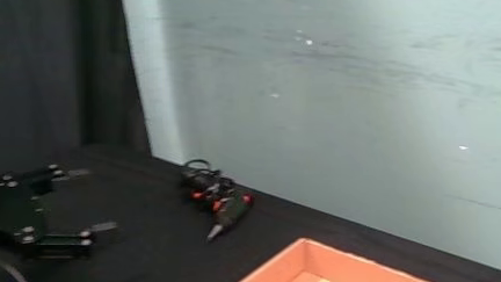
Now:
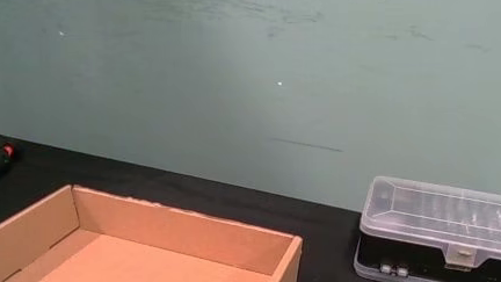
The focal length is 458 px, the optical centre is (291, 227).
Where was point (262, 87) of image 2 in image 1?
[446, 150]
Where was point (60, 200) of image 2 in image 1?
[297, 250]
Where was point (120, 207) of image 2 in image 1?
[340, 260]
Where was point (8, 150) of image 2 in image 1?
[246, 198]
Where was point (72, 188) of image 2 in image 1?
[305, 241]
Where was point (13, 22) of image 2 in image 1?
[238, 86]
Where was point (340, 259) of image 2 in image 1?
out of view
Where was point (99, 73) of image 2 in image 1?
[300, 129]
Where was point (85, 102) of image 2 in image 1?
[285, 151]
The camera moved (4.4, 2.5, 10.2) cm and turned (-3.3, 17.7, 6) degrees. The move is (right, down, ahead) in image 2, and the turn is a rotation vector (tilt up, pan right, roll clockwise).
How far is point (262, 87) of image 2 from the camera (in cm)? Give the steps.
Match in image 1: (446, 150)
Lens distortion: small
Without the rotation = (446, 150) rotated by (3.3, -17.7, -6) degrees = (290, 119)
Shift in y = 119 - 87 = 32 px
Pixels from centre = 119 - 227 = -108 px
Depth = (focal length · move down - pixels from centre · move ahead) / shift = (458 · 2.5 - (-108) · 10.2) / 32 = (1145 - (-1101.6)) / 32 = 2246.6 / 32 = 70.2 cm
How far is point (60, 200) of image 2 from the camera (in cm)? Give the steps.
Match in image 1: (297, 250)
Lens distortion: small
Without the rotation = (297, 250) rotated by (3.3, -17.7, -6) degrees = (153, 231)
Shift in x = 153 - 60 = 93 px
Pixels from centre = 153 - 291 = -138 px
Depth = (focal length · move right - pixels from centre · move ahead) / shift = (458 · 4.4 - (-138) · 10.2) / 93 = (2015.2 - (-1407.6)) / 93 = 3422.8 / 93 = 36.8 cm
